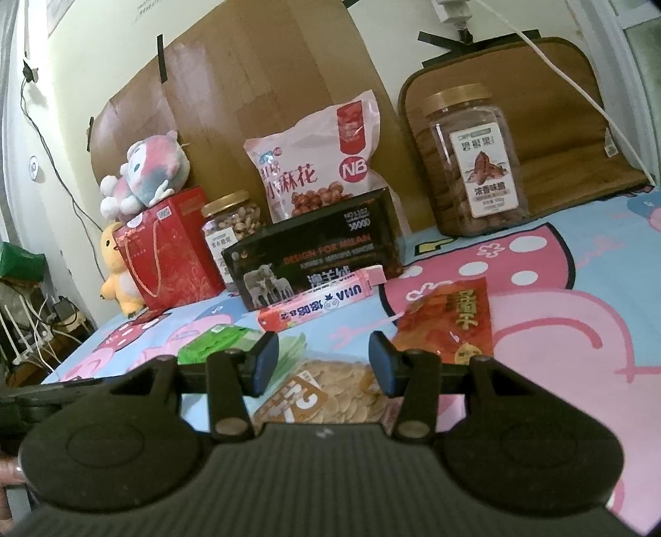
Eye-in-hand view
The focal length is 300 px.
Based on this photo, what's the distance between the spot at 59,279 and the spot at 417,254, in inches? about 38.8 inches
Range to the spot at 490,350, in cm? about 15.5 centimeters
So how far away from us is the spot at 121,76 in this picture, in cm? about 53.7 centimeters
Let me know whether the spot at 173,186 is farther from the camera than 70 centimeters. nope
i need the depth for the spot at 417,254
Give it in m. about 0.348 meters
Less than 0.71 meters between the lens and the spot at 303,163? yep
